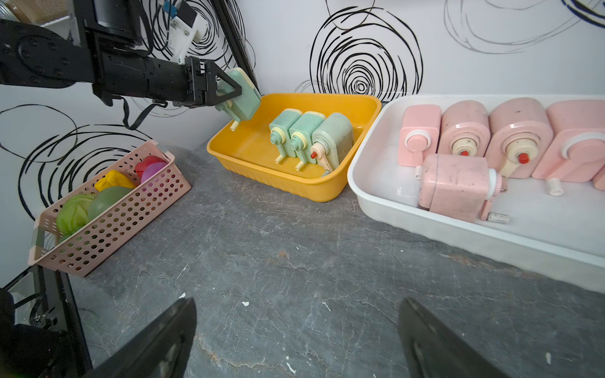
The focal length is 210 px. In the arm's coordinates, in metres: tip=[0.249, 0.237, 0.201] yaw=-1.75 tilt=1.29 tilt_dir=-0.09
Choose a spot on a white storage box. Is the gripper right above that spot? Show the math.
White storage box: pixel (543, 225)
Where the gripper would land: (352, 375)
Error right in the image: about 0.253 m
Error up in the image: about 0.125 m
Image right, in the arm's axes = (cos(yaw), sin(yaw)) = (cos(-1.75), sin(-1.75)) = (-0.178, -0.984)
Image up, in the arm's axes = (-sin(yaw), cos(yaw)) = (0.984, -0.178)
Move = error right * image right + error up * image up = 0.253 * (-0.178, -0.984) + 0.125 * (0.984, -0.178) = (0.078, -0.271) m
Target = tip + move = (0.249, 0.237) + (0.078, -0.271) = (0.327, -0.034) m
Length of the move = sqrt(0.078^2 + (-0.271)^2) = 0.282 m
Lined up (within 0.02 m)? 0.282 >= 0.02, so no
